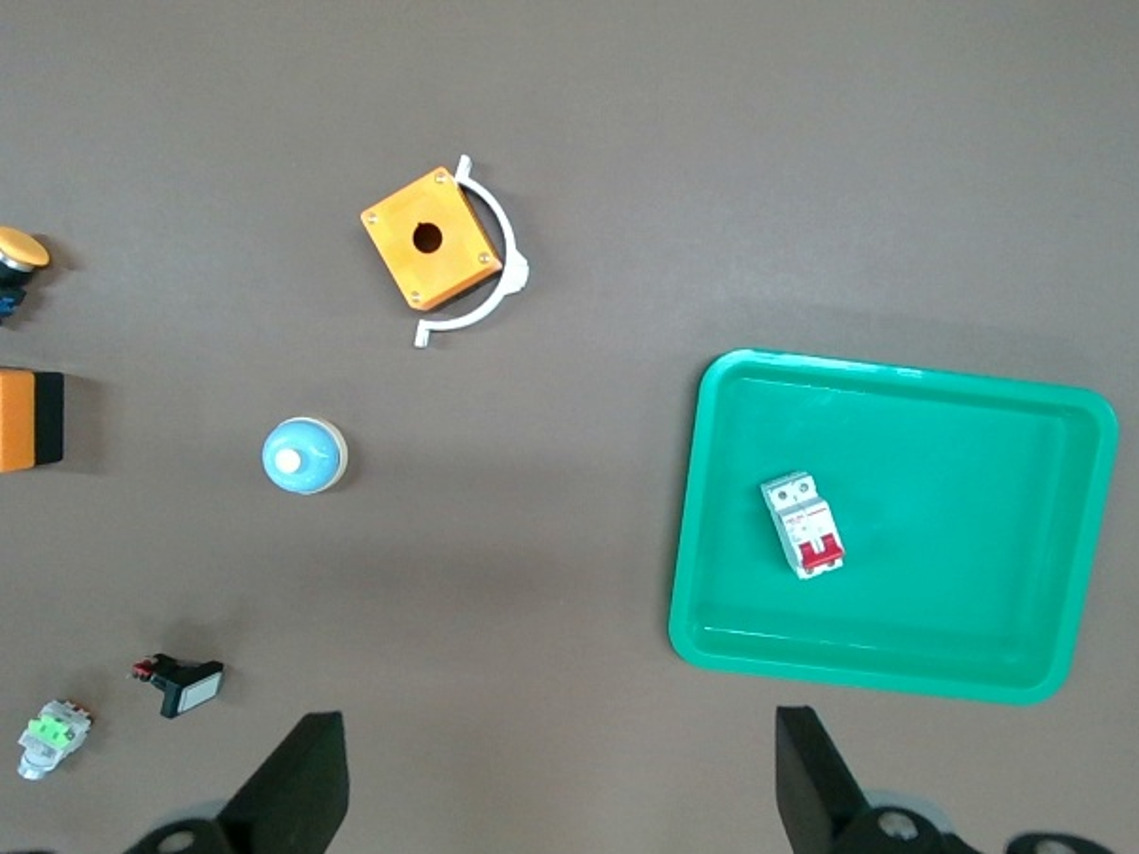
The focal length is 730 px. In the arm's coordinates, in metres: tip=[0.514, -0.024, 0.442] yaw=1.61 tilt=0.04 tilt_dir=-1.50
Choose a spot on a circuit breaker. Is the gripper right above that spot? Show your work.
Circuit breaker: pixel (805, 526)
Spot straight below the gripper: (610, 465)
Error right in the picture ≈ 0.147 m
Error up in the picture ≈ -0.039 m
Picture right, in the arm's axes = (cos(yaw), sin(yaw)) = (cos(1.61), sin(1.61)) = (-0.039, 0.999)
Picture up, in the arm's axes = (-sin(yaw), cos(yaw)) = (-0.999, -0.039)
Move = error right × picture right + error up × picture up = 0.147 × (-0.039, 0.999) + (-0.039) × (-0.999, -0.039) = (0.033, 0.148) m
Target = tip + move = (0.514, -0.024) + (0.033, 0.148) = (0.547, 0.124) m
Distance to move = √(0.033² + 0.148²) = 0.152 m
Lined up (within 0.02 m)? 0.152 ≥ 0.02, so no
